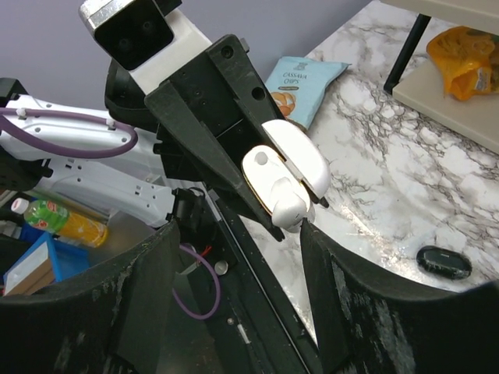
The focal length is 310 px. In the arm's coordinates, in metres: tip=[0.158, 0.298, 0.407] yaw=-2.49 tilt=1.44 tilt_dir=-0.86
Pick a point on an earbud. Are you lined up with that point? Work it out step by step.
Earbud: at (290, 209)
Going straight down, the gripper lands at: (364, 327)
Gap right in the image: about 0.027 m (as if seen from straight overhead; perspective puts the point's pixel left of the landing spot)
Gap up in the image: about 0.004 m
Image right, in the arm's axes = (cos(yaw), sin(yaw)) = (cos(-2.49), sin(-2.49)) = (-0.795, -0.606)
Image up, in the arm's axes = (-sin(yaw), cos(yaw)) = (0.606, -0.795)
Move = gap right * image right + gap up * image up = 0.027 * (-0.795, -0.606) + 0.004 * (0.606, -0.795) = (-0.019, -0.020) m
Target = tip + move = (0.158, 0.298) + (-0.019, -0.020) = (0.139, 0.278) m
Distance to move = sqrt((-0.019)^2 + (-0.020)^2) = 0.028 m
Lined up (within 0.02 m)? 0.028 >= 0.02, so no
